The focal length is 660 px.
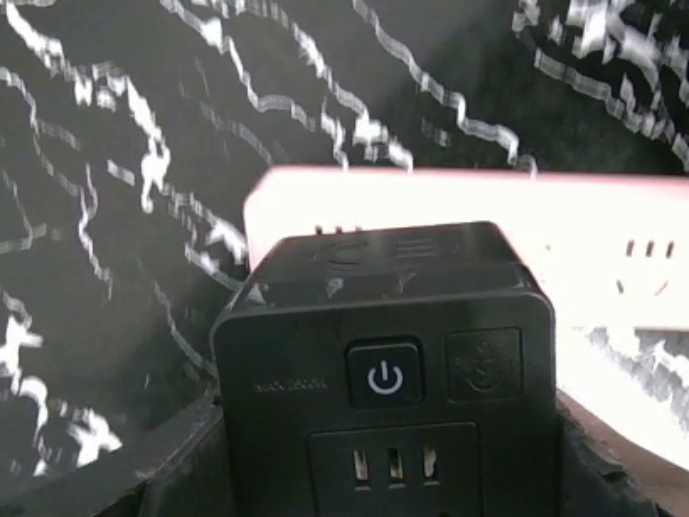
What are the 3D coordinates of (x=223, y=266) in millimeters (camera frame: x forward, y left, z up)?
(251, 44, -4)

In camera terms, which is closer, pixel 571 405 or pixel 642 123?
pixel 571 405

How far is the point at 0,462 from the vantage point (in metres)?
0.248

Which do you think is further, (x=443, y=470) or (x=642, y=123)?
(x=642, y=123)

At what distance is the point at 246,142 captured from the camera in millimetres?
257

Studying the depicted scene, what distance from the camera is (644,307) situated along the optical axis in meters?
0.210

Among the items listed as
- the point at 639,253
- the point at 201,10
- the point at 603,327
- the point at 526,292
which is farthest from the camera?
the point at 201,10

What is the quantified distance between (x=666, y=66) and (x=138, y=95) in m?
0.202

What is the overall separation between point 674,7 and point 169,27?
0.195 metres

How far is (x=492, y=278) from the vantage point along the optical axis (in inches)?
4.64

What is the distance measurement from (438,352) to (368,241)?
47mm

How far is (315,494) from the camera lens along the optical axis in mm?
119

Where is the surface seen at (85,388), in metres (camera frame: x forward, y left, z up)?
(0.249, 0.095, -0.048)

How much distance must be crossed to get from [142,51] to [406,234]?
0.157 m

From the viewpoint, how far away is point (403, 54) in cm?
25.7

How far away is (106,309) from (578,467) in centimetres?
19.6

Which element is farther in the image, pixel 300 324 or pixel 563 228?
pixel 563 228

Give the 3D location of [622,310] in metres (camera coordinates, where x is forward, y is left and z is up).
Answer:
(0.212, -0.094, -0.017)

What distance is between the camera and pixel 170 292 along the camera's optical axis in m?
0.251

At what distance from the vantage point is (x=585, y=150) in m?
0.248

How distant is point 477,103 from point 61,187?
0.523 ft

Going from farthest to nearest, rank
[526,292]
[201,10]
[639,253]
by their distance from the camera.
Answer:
[201,10], [639,253], [526,292]

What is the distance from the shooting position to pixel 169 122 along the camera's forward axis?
26.0 centimetres
